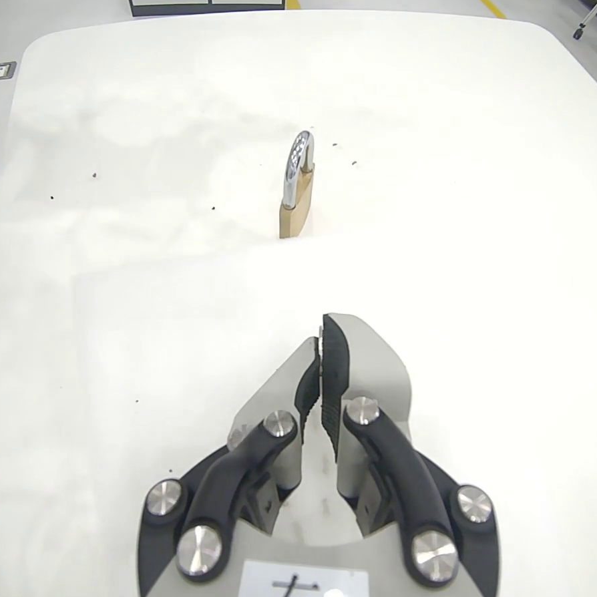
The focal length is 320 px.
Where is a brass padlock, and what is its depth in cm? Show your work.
Location: (296, 200)
Edges: (290, 237), (306, 130)
Apparent size = sqrt((306 - 290)^2 + (237 - 130)^2) = 108 px
Real size: about 6.0 cm
Depth = focal length * real size / apparent size = 320 * 6.0 / 108 = 17.8 cm
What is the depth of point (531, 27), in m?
0.364
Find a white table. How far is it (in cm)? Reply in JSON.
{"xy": [475, 200], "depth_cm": 24.1}
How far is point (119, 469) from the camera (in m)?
0.153
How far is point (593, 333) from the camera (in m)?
0.206
